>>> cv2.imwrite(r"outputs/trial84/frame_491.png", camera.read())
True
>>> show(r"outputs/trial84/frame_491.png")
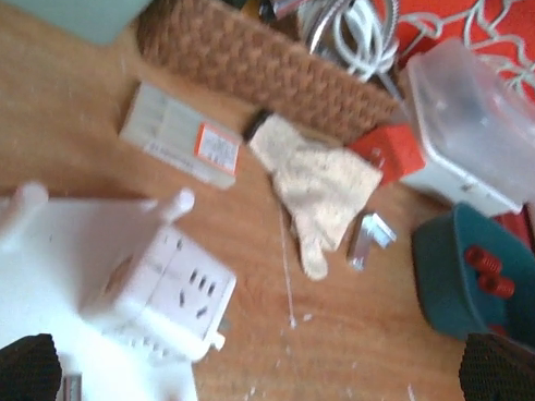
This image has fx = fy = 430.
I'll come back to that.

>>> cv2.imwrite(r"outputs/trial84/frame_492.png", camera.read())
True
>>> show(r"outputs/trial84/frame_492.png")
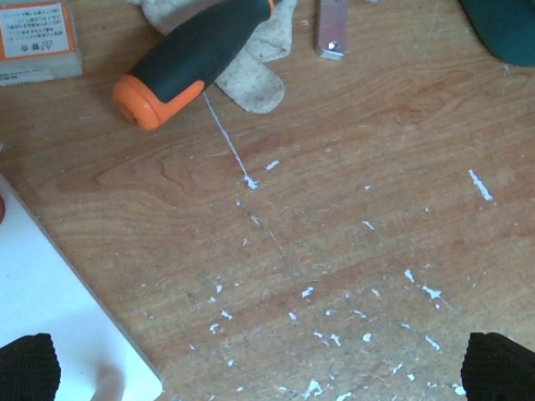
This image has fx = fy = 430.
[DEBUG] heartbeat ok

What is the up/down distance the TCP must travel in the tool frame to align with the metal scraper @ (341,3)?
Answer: Up by 7.1 cm
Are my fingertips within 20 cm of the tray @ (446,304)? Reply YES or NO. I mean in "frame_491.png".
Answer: NO
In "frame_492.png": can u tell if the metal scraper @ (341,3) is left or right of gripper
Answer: Right
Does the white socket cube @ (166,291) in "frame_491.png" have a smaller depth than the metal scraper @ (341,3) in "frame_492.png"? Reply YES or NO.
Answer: YES
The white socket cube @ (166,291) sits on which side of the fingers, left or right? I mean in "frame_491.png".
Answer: Left
